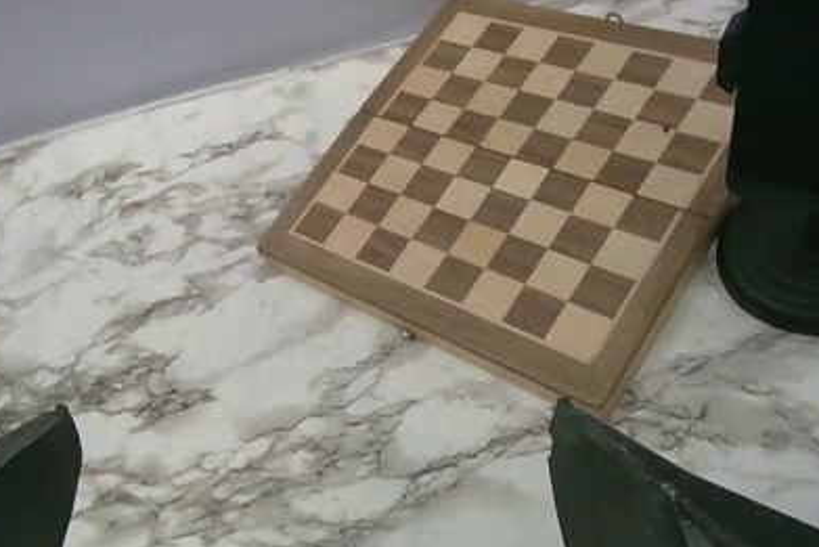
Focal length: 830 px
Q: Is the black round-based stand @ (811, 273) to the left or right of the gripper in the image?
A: right
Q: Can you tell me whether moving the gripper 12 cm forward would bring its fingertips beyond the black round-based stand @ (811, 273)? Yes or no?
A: no
